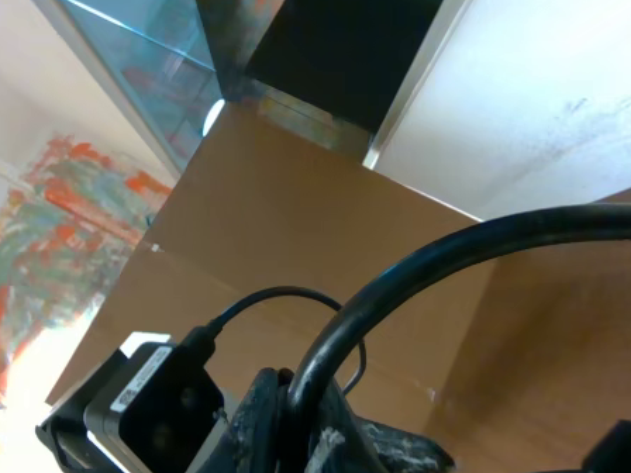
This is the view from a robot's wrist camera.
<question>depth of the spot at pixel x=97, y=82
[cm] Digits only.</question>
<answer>160.0</answer>
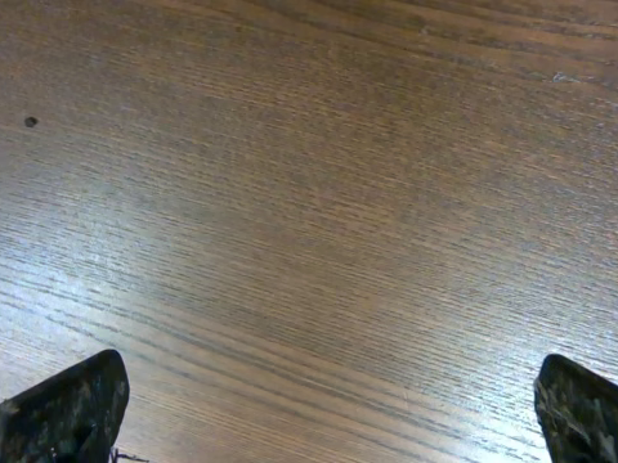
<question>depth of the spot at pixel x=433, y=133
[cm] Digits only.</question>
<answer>14.7</answer>
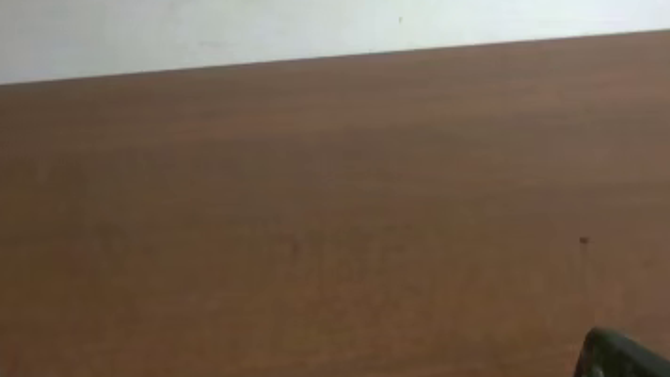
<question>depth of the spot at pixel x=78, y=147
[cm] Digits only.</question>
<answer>48.8</answer>
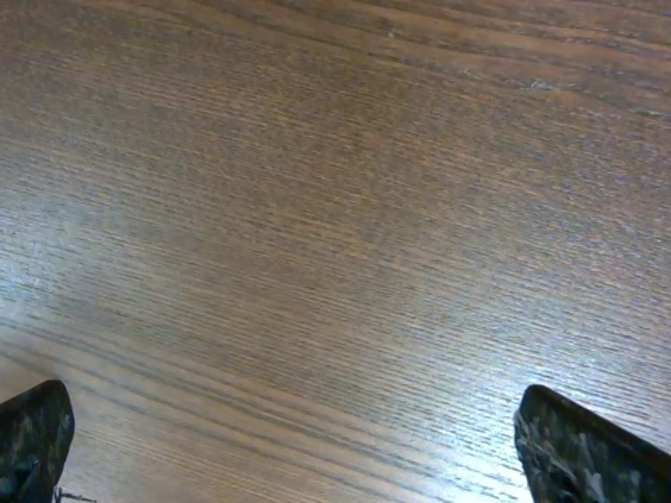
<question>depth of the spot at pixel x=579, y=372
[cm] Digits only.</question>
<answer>17.1</answer>
